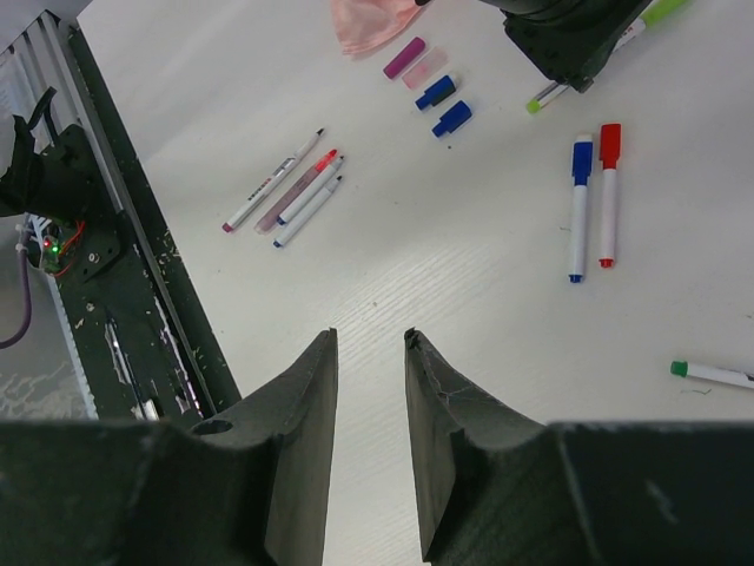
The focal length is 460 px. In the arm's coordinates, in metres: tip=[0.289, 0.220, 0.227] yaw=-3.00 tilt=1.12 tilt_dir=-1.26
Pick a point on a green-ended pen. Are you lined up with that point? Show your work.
Green-ended pen: at (713, 374)
Spot straight below the gripper: (469, 360)
Error right in the picture ≈ 0.154 m
Error up in the picture ≈ -0.013 m
Picture right, in the arm's axes = (cos(yaw), sin(yaw)) = (cos(-3.00), sin(-3.00)) = (-0.990, -0.141)
Picture up, in the arm's axes = (-sin(yaw), cos(yaw)) = (0.141, -0.990)
Move = error right * picture right + error up * picture up = 0.154 * (-0.990, -0.141) + (-0.013) * (0.141, -0.990) = (-0.154, -0.009) m
Goal = tip + move = (0.289, 0.220) + (-0.154, -0.009) = (0.135, 0.211) m
Distance to move = sqrt((-0.154)^2 + (-0.009)^2) = 0.154 m
Lined up (within 0.02 m)? 0.154 >= 0.02, so no
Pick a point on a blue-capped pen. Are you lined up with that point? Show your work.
Blue-capped pen: at (579, 212)
Spot straight below the gripper: (469, 360)
Error right in the picture ≈ 0.085 m
Error up in the picture ≈ 0.103 m
Picture right, in the arm's axes = (cos(yaw), sin(yaw)) = (cos(-3.00), sin(-3.00)) = (-0.990, -0.141)
Picture up, in the arm's axes = (-sin(yaw), cos(yaw)) = (0.141, -0.990)
Move = error right * picture right + error up * picture up = 0.085 * (-0.990, -0.141) + 0.103 * (0.141, -0.990) = (-0.070, -0.114) m
Goal = tip + move = (0.289, 0.220) + (-0.070, -0.114) = (0.219, 0.106) m
Distance to move = sqrt((-0.070)^2 + (-0.114)^2) = 0.134 m
Lined up (within 0.02 m)? 0.134 >= 0.02, so no
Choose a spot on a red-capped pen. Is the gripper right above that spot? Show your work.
Red-capped pen: at (608, 195)
Spot straight below the gripper: (469, 360)
Error right in the picture ≈ 0.106 m
Error up in the picture ≈ 0.114 m
Picture right, in the arm's axes = (cos(yaw), sin(yaw)) = (cos(-3.00), sin(-3.00)) = (-0.990, -0.141)
Picture up, in the arm's axes = (-sin(yaw), cos(yaw)) = (0.141, -0.990)
Move = error right * picture right + error up * picture up = 0.106 * (-0.990, -0.141) + 0.114 * (0.141, -0.990) = (-0.089, -0.128) m
Goal = tip + move = (0.289, 0.220) + (-0.089, -0.128) = (0.200, 0.092) m
Distance to move = sqrt((-0.089)^2 + (-0.128)^2) = 0.156 m
Lined up (within 0.02 m)? 0.156 >= 0.02, so no
